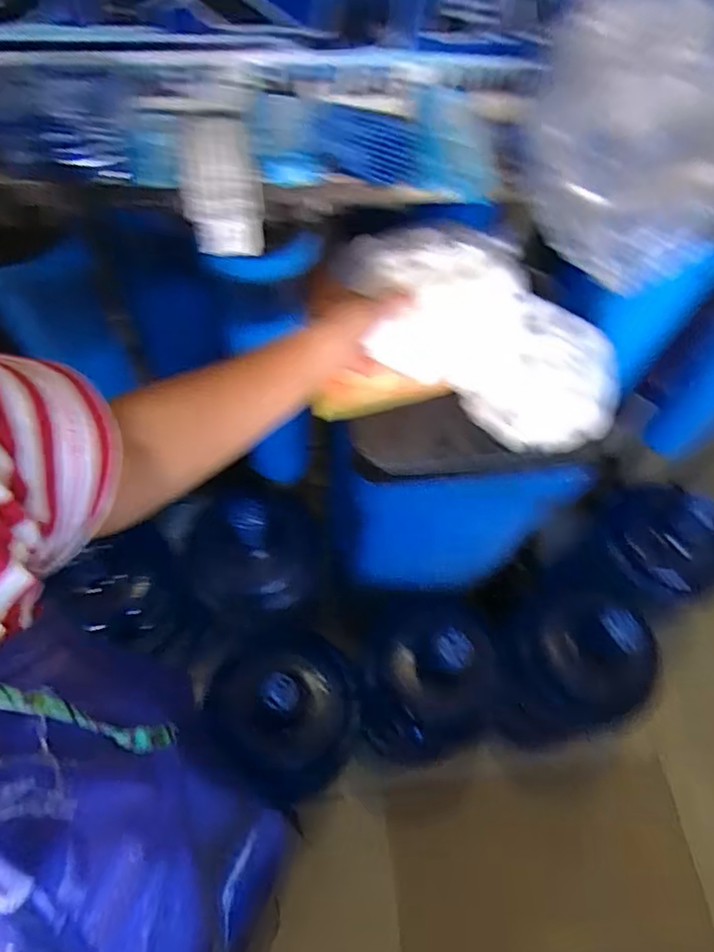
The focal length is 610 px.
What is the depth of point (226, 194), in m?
0.54
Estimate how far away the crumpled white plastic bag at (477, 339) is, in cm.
67.3
